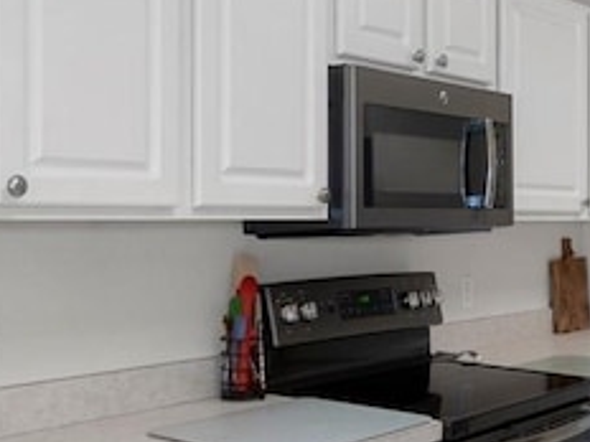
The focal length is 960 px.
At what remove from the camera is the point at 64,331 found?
7.00 ft

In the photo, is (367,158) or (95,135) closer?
(95,135)

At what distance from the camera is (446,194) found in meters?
2.54

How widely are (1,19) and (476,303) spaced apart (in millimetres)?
2139

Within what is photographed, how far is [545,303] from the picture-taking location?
12.3 feet

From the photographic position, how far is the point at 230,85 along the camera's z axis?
205 centimetres

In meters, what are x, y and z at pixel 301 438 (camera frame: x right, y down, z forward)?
(0.01, 0.44, 1.92)

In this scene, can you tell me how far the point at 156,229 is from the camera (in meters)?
2.32

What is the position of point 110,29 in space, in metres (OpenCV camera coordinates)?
(-0.34, -0.36, 1.84)

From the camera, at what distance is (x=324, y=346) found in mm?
2608

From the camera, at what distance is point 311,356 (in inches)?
101

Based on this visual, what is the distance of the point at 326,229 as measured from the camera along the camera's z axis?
2340mm

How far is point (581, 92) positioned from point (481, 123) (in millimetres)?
806

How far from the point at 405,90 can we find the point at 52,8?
953 mm

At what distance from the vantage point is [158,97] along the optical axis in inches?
75.5

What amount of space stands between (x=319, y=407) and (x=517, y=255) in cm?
161

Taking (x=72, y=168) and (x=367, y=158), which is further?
(x=367, y=158)

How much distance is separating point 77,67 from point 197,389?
3.03ft

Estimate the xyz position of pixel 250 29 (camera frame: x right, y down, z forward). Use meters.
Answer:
(-0.09, -0.41, 2.09)

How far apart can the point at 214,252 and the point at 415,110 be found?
0.62 meters
